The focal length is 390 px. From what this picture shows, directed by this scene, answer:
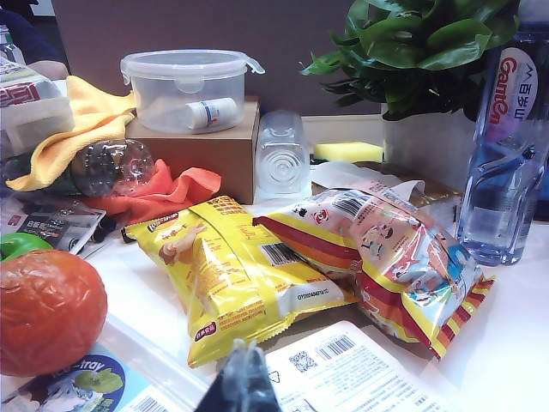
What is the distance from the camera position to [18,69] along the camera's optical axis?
44.9 centimetres

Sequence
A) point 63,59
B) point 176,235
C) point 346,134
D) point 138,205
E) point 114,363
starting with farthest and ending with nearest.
point 63,59
point 346,134
point 138,205
point 176,235
point 114,363

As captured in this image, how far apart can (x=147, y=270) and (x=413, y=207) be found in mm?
262

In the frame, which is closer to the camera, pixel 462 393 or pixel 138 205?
pixel 462 393

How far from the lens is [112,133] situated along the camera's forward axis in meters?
0.454

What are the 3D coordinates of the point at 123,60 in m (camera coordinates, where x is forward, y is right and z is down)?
(0.492, -0.195, -0.181)

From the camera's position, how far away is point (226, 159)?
0.485 metres

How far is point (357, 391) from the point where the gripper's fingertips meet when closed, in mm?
172

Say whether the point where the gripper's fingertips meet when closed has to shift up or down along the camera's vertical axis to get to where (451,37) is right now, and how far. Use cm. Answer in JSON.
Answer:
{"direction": "up", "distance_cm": 17.0}

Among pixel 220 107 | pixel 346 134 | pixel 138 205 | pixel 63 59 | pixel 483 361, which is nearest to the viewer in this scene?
pixel 483 361

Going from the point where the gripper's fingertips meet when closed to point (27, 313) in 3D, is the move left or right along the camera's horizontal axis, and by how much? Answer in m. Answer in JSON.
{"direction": "left", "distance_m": 0.127}

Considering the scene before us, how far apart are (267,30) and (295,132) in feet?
0.670

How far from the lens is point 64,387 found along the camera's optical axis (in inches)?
9.33

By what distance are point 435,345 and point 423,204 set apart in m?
0.154

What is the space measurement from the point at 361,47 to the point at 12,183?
14.72 inches

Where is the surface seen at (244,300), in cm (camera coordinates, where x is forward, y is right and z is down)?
(27.5, -2.4, 6.8)

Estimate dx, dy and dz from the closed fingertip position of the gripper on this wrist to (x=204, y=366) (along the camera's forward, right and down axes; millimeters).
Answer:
(182, -44, 77)

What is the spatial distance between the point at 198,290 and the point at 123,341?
60 mm

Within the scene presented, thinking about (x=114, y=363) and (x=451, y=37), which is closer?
(x=114, y=363)

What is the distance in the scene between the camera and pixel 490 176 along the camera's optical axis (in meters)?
0.350

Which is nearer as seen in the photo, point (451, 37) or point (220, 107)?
point (451, 37)

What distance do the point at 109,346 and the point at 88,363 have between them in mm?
16

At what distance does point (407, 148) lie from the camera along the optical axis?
446mm

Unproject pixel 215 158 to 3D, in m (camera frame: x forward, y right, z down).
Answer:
(0.484, -0.079, -0.058)

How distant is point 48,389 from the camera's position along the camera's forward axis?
0.237 metres

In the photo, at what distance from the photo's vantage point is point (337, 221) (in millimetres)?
299

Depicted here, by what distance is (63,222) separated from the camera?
435mm
